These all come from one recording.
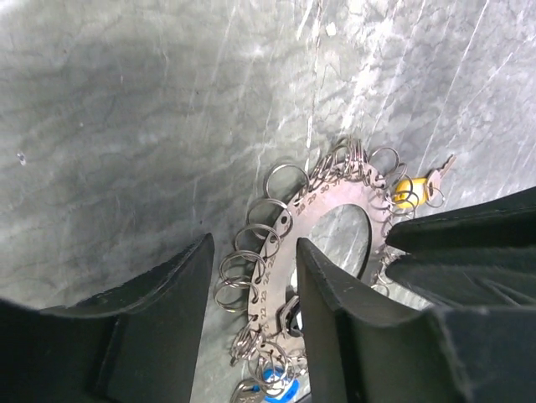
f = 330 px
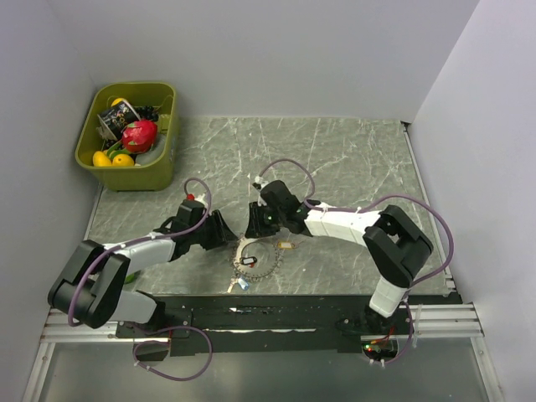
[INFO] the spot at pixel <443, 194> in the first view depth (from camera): 0.301 m
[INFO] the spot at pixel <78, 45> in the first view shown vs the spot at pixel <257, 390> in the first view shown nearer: the spot at pixel <78, 45> in the first view shown
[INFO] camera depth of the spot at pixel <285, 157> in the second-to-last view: 0.167 m
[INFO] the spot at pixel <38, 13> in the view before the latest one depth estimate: 0.093 m
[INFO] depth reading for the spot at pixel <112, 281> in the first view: 0.131 m
